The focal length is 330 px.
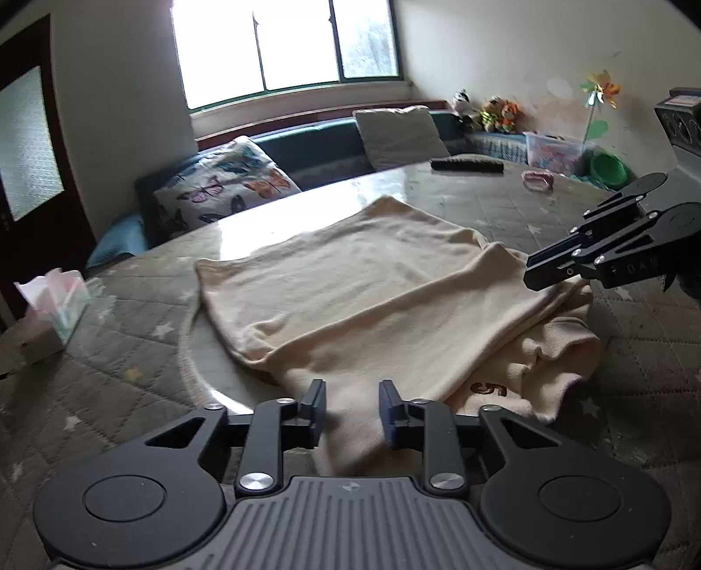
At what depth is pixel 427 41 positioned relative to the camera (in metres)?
2.265

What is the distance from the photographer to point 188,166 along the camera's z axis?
1.514m

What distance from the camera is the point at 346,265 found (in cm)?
33.6

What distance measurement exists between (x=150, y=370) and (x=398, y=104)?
2887 millimetres

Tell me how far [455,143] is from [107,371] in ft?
8.158

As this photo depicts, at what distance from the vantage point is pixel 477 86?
211.0 centimetres

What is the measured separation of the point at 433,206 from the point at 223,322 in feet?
1.090

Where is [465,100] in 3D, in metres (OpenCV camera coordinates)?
(0.898, -1.483, 2.190)

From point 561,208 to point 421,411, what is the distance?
474 millimetres

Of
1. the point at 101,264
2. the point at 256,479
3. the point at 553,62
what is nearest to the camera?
the point at 256,479

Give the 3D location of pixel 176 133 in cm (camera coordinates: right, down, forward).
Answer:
(-98.1, -87.7, 152.8)

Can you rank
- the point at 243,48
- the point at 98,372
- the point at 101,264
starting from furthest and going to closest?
the point at 243,48
the point at 101,264
the point at 98,372

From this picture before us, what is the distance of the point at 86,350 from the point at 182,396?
6.95 inches

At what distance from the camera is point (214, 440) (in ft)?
0.244

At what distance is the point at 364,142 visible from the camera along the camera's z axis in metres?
1.920

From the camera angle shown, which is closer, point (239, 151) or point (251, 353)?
point (251, 353)

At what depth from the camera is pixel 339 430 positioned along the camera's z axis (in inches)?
5.71

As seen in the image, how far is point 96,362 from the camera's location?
248 millimetres

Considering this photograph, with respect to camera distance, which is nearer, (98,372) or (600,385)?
(600,385)

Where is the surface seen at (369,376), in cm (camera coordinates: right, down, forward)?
(1.1, 5.4, 18.9)

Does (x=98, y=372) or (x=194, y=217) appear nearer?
(x=98, y=372)

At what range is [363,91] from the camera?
254.8 centimetres

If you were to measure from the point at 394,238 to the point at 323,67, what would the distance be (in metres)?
2.768
